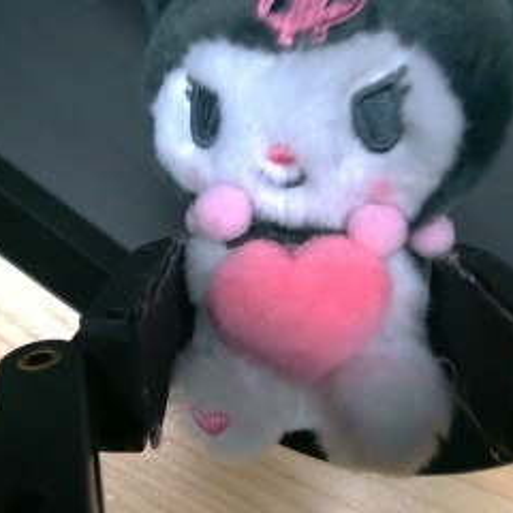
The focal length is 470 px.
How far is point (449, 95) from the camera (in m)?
0.08
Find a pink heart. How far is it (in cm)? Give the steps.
Position in the image: (296, 304)
Edge pixels: (226, 259), (372, 336)
Apparent size = sqrt((372 - 226)^2 + (336 - 259)^2) = 165 px
Actual size ≈ 2.6 cm
Distance = focal length * actual size / apparent size = 470 * 2.6 / 165 = 7.4 cm
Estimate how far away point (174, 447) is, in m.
0.14
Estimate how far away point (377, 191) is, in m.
0.08
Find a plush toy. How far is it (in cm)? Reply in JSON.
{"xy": [334, 101], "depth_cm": 7.4}
